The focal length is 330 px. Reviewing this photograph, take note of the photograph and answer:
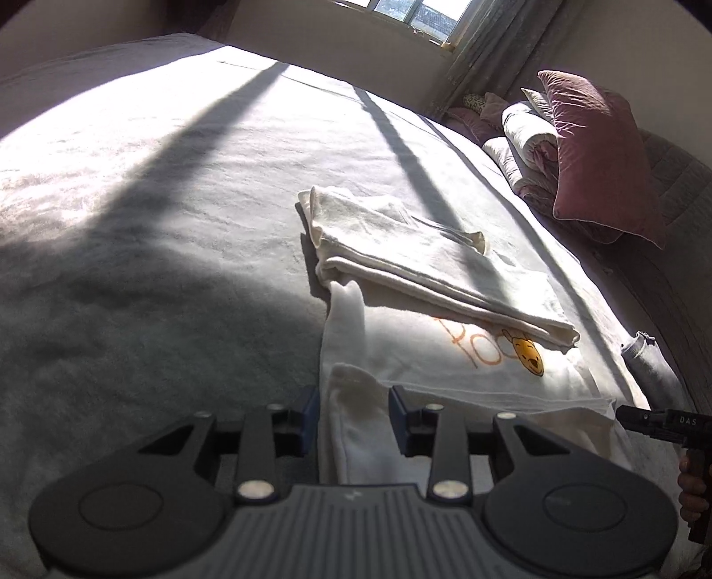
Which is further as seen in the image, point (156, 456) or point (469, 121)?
point (469, 121)

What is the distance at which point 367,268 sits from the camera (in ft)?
0.798

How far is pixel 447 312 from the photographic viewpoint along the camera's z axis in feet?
0.865

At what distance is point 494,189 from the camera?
31.64 inches

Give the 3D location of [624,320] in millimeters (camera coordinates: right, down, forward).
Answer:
(671, 15, 623)

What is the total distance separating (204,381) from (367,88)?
2.533 metres

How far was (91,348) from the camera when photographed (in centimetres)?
13.4

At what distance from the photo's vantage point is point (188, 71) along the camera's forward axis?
55.9 centimetres

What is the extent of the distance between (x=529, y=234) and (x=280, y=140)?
21.23 inches

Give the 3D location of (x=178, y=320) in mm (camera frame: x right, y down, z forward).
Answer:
(-100, 4, 171)

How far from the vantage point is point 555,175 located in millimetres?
859

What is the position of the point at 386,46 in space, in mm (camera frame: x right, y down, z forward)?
(231, -1922, 1807)

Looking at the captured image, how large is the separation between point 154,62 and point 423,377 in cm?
96.4

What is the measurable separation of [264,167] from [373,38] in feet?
7.579

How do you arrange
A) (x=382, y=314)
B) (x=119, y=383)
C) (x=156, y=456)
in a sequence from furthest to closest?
(x=382, y=314)
(x=119, y=383)
(x=156, y=456)

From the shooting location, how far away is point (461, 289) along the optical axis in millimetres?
274

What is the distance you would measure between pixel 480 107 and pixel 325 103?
1499 mm

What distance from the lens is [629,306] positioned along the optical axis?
0.724 m

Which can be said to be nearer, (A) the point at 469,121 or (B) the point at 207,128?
(B) the point at 207,128

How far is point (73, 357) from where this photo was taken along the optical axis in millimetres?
125

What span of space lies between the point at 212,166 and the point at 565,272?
662 millimetres

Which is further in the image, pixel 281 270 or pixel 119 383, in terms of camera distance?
pixel 281 270

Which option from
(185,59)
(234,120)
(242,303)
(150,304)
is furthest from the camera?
(185,59)
